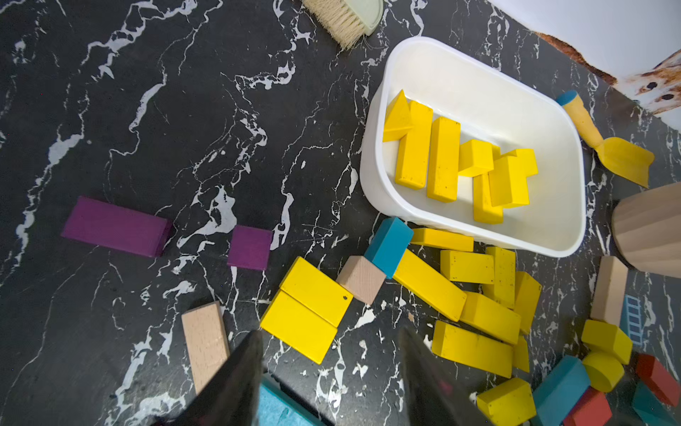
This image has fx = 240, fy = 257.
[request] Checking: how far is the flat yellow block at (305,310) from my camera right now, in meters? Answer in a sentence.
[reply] The flat yellow block at (305,310) appears at a camera distance of 0.202 m.
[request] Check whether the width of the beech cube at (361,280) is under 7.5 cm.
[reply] yes
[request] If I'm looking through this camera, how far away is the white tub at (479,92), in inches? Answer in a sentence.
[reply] The distance between the lens and the white tub at (479,92) is 10.2 in.
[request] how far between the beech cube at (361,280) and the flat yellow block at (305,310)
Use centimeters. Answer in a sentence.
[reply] The beech cube at (361,280) and the flat yellow block at (305,310) sit about 5.2 cm from each other.
